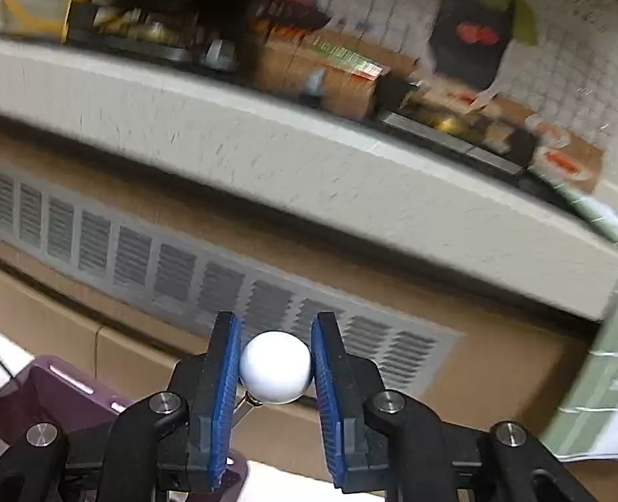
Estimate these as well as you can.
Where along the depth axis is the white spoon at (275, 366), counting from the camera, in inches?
4.3
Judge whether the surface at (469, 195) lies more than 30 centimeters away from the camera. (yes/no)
no
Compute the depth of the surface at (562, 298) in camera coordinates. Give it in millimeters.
244
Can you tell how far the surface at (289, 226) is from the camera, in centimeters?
27.7
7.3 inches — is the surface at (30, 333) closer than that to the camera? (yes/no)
no
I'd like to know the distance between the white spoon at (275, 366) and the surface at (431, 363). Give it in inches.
9.1
